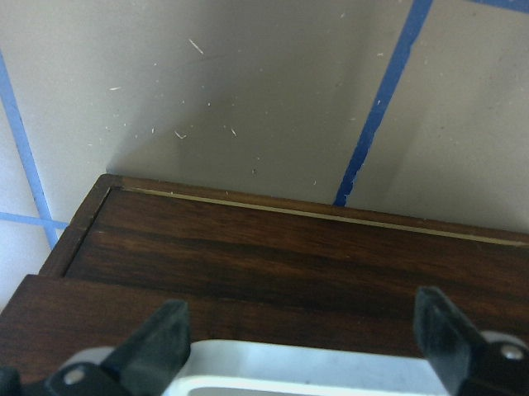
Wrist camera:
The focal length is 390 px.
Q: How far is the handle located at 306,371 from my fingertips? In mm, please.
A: Roughly 31 millimeters
